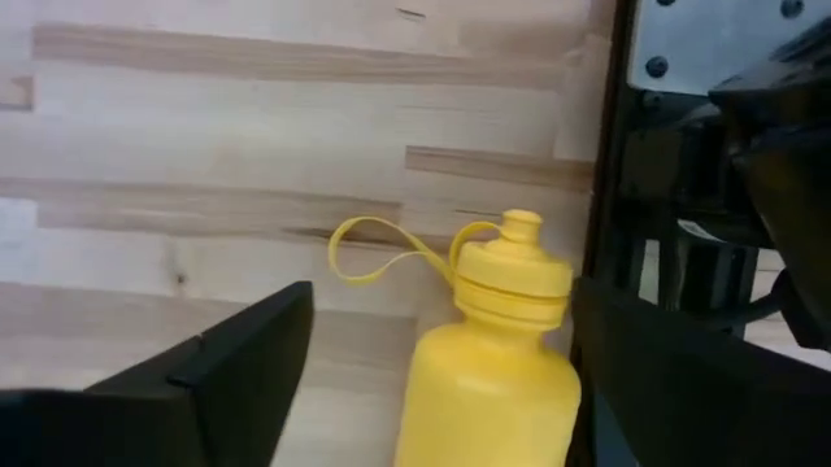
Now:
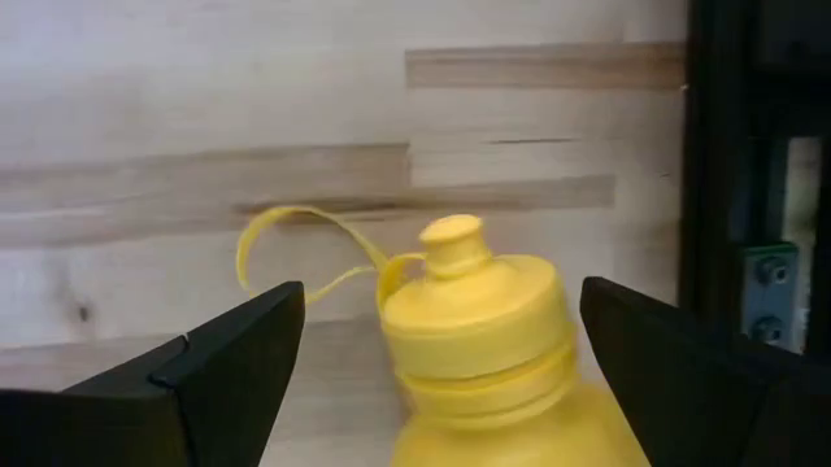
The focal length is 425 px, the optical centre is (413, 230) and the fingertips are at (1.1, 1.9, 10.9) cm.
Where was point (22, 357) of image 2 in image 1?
[135, 299]
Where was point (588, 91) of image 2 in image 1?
[527, 186]
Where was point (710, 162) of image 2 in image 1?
[597, 245]
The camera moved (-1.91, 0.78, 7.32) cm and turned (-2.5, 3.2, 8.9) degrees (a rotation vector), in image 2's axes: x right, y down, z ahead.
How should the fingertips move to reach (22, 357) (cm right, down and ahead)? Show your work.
Match in image 1: (135, 299)
Lens distortion: small
Without the rotation = (135, 299) rotated by (2.5, -3.2, -8.9) degrees = (116, 328)
Disparity in x = 116 - 22 = 94 px
Pixels from centre = 116 - 413 = -297 px
Depth = (focal length * move right - pixels from centre * move ahead) / disparity = (425 * (-1.91) - (-297) * 7.32) / 94 = (-811.75 - (-2174.04)) / 94 = 1362.29 / 94 = 14.5 cm
Right of the camera ~ -13.5 cm
Down from the camera ~ 4.4 cm
From the fingertips = (right, down, depth) - fingertips = (-13.5, 4.4, 14.5) - (1.1, 1.9, 10.9) = (-14.6, 2.5, 3.6) cm
Would the fingertips close on that exact spot? no
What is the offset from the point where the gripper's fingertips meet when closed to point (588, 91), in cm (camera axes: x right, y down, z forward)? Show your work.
Match in image 1: (527, 186)
Lens distortion: small
Without the rotation = (527, 186) rotated by (2.5, -3.2, -8.9) degrees = (493, 153)
Disparity in x = 493 - 588 = -95 px
Pixels from centre = 493 - 413 = 80 px
Depth = (focal length * move right - pixels from centre * move ahead) / disparity = (425 * (-1.91) - 80 * 7.32) / (-95) = (-811.75 - 585.6) / (-95) = -1397.35 / (-95) = 14.7 cm
Right of the camera = (x - centre x) * depth / focal length = (588 - 413) * 14.7 / 425 = 6.1 cm
Down from the camera = (y - centre y) * depth / focal length = (91 - 230) * 14.7 / 425 = -4.8 cm
From the fingertips = (right, down, depth) - fingertips = (6.1, -4.8, 14.7) - (1.1, 1.9, 10.9) = (5.0, -6.7, 3.8) cm
Would the fingertips close on that exact spot? no
